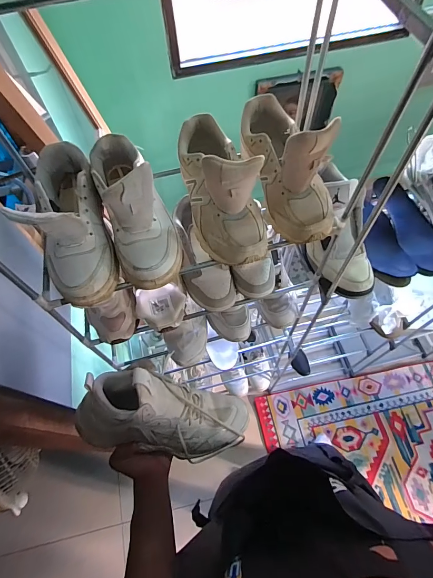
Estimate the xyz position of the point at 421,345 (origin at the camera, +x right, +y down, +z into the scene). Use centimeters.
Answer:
(106.3, 29.4, 167.4)

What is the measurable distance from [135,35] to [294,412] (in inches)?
70.63

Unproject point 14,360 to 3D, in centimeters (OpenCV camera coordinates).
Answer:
(-39.3, 14.0, 62.7)

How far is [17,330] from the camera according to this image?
2.111 ft

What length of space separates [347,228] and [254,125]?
269mm

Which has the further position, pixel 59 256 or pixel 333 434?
pixel 333 434

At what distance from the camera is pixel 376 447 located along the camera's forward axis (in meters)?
1.48

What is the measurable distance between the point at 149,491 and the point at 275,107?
0.67m

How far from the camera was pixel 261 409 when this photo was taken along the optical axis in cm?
159.7

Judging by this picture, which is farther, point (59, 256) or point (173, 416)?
point (173, 416)

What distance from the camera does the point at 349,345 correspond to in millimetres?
1669

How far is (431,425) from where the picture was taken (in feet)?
5.00

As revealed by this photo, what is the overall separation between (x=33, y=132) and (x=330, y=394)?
1.58 meters

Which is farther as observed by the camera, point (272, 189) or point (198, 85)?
point (198, 85)

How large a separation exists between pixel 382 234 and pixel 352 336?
1071 millimetres

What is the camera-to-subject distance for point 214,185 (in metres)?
0.40

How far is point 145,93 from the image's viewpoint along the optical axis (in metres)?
1.45

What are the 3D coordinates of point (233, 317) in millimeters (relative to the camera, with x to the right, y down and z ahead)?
(41, 69, 773)

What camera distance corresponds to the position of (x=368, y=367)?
5.373 feet

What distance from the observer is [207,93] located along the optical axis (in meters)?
1.52

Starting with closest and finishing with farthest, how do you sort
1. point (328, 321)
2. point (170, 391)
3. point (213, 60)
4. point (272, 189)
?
point (272, 189), point (170, 391), point (213, 60), point (328, 321)

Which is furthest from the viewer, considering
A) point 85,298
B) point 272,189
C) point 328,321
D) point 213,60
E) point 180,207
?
point 328,321

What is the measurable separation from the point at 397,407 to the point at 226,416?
1.35 metres
